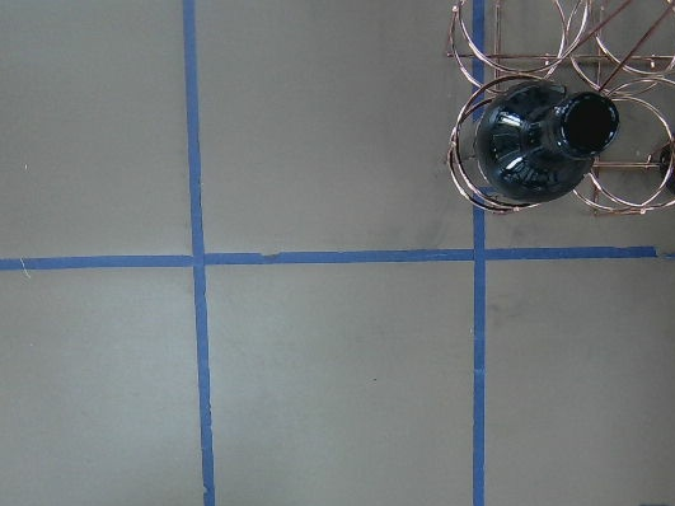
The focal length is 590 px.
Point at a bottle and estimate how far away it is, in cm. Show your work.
Location: (535, 162)
Opposite edges: (511, 199), (566, 89)
Span in pixels = sqrt((566 - 511)^2 + (199 - 89)^2) = 123 px
Physical span ≈ 6.9 cm
Depth = focal length * physical span / span in pixels = 590 * 6.9 / 123 = 33.1 cm
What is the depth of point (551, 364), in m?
0.525
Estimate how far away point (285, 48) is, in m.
0.495
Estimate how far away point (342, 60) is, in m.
0.496
